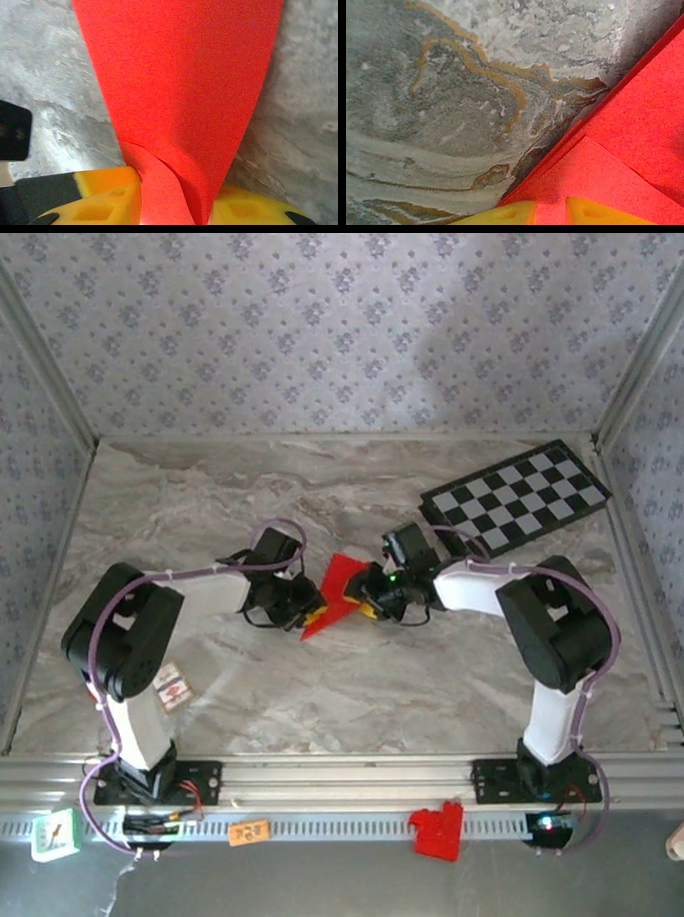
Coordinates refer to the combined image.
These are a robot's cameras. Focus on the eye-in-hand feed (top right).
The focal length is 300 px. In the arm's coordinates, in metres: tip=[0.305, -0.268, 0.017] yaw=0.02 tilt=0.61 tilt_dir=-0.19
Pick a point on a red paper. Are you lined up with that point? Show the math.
Red paper: pixel (676, 115)
Spot straight below the gripper: (546, 213)
Gap right in the picture ~ 0.053 m
Gap up in the picture ~ 0.017 m
Picture right, in the arm's axes = (cos(yaw), sin(yaw)) = (cos(0.02), sin(0.02)) = (1.000, 0.020)
Picture up, in the arm's axes = (-sin(yaw), cos(yaw)) = (-0.020, 1.000)
Move = gap right * picture right + gap up * picture up = 0.053 * (1.000, 0.020) + 0.017 * (-0.020, 1.000) = (0.053, 0.018) m
Goal = tip + move = (0.305, -0.268) + (0.053, 0.018) = (0.358, -0.250) m
Length of the move = sqrt(0.053**2 + 0.018**2) = 0.056 m
Lined up (within 0.02 m)? 0.056 >= 0.02, so no
